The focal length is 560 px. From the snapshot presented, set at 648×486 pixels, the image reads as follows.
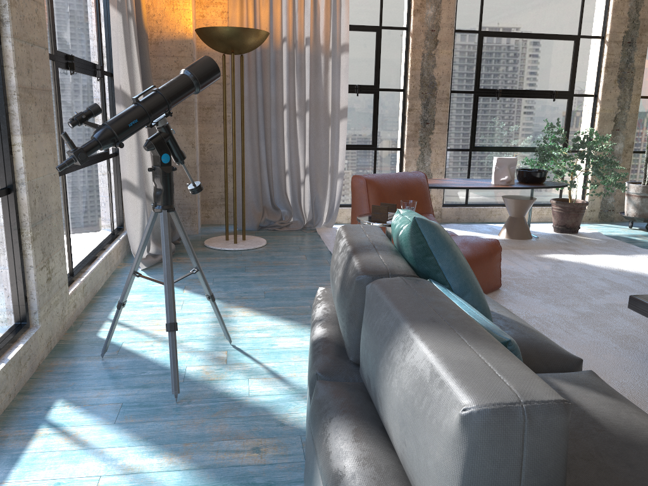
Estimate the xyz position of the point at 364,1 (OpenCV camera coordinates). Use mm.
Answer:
(420, -2481, 5768)

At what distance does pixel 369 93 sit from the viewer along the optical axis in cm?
597

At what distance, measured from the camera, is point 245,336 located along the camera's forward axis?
2992mm

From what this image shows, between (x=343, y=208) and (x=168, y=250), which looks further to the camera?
(x=343, y=208)

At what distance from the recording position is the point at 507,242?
537 centimetres

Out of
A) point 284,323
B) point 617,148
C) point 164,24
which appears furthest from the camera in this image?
point 617,148

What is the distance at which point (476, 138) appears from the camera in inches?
247

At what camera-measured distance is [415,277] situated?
178 cm

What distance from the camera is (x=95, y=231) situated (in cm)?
391

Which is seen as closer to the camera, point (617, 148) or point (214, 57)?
point (214, 57)

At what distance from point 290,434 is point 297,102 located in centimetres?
412

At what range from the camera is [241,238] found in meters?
5.22

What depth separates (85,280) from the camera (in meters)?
3.38

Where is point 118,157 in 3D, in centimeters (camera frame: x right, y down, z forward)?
(-169, -70, 461)

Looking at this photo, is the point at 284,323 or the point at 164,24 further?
the point at 164,24

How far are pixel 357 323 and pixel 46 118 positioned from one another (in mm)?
1937

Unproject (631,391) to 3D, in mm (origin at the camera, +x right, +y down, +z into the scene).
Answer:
(1333, 644, 2435)

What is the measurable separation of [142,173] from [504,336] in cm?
328

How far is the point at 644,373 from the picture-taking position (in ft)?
8.60

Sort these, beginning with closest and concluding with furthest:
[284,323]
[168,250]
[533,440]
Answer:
[533,440]
[168,250]
[284,323]

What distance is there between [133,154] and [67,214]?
91 centimetres

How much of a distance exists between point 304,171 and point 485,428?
4913 millimetres

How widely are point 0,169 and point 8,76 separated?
391 millimetres
